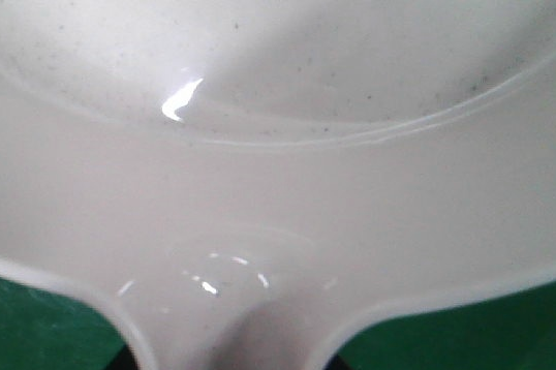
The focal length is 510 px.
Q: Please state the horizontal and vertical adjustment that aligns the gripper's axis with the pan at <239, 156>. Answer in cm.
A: 0.4 centimeters to the right; 4.1 centimeters up
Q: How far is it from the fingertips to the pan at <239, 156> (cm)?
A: about 4.8 centimeters
